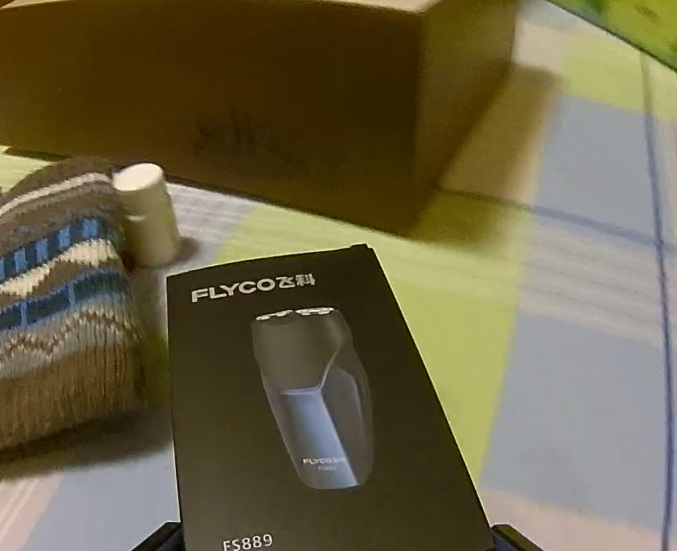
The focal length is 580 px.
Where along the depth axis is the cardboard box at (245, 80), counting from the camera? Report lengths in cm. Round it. 27
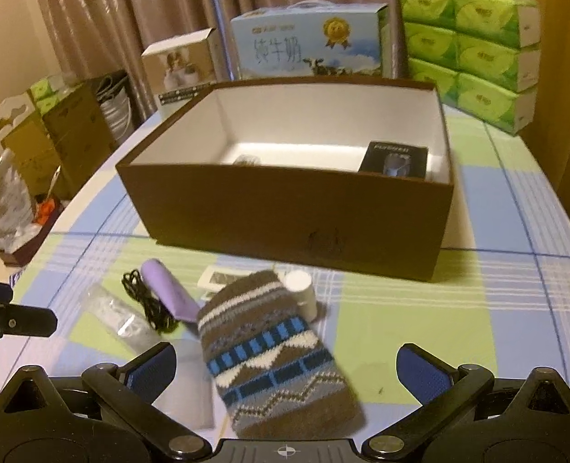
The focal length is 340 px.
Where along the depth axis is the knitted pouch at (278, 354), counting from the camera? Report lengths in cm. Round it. 23
